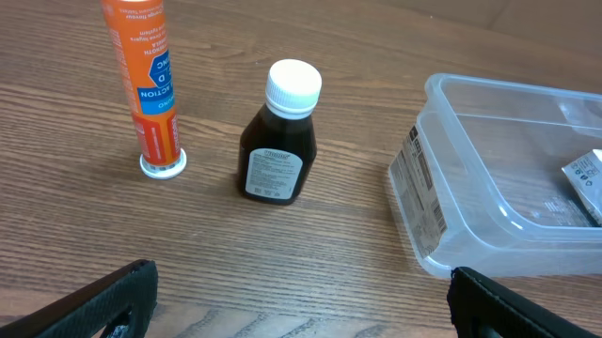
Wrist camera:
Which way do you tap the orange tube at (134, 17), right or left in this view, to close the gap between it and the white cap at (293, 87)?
right
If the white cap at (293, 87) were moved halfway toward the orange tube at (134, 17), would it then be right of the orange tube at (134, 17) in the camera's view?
yes
